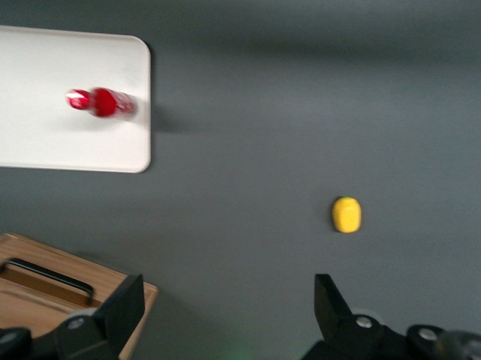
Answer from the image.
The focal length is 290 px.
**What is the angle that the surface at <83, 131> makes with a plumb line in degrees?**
89

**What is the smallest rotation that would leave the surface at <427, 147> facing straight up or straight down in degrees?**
0

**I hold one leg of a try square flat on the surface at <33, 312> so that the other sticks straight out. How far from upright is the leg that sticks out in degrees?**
33

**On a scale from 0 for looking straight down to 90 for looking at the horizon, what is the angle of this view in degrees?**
11

